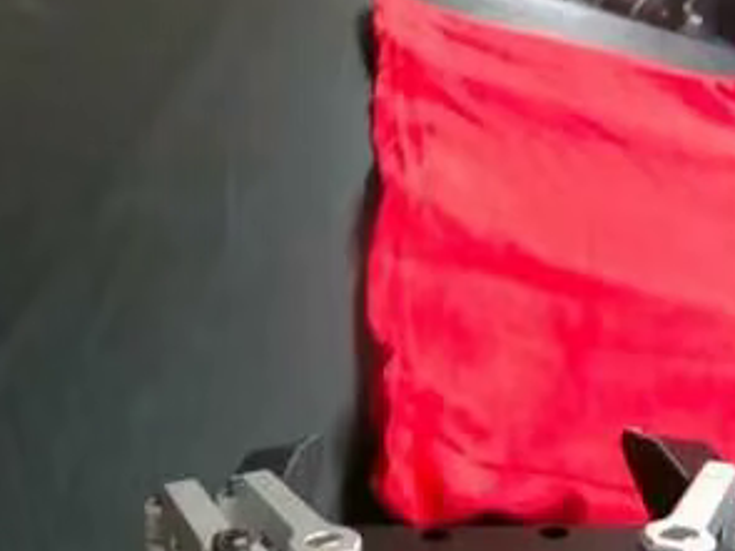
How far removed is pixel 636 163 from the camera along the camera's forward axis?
417 mm

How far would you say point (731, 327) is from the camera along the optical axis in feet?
1.030

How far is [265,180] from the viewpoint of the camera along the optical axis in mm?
332

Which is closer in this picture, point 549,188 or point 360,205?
point 360,205

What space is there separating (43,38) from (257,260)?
0.170m

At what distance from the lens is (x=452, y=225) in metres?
0.326

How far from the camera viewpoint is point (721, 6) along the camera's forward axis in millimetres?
3727

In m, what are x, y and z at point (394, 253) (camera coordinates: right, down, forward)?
(0.011, -0.009, 0.307)

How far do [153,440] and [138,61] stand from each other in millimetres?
221

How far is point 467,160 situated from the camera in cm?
37.6

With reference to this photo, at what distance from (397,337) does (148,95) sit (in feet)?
0.550

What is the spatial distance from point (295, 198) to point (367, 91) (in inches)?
4.58

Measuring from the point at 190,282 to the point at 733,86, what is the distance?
0.403 meters

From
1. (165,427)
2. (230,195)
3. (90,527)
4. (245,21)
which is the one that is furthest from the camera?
(245,21)

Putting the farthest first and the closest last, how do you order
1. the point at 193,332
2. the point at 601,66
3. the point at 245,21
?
1. the point at 601,66
2. the point at 245,21
3. the point at 193,332

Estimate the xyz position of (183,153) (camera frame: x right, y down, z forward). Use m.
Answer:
(-0.072, -0.049, 0.332)

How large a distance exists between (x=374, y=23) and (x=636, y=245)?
218 millimetres

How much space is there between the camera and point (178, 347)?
250mm

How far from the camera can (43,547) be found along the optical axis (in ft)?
0.631

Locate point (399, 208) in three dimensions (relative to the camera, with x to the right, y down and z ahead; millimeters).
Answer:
(14, -27, 328)

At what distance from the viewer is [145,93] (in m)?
0.362

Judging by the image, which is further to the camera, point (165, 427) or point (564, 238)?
point (564, 238)

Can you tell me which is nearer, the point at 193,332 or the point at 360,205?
the point at 193,332
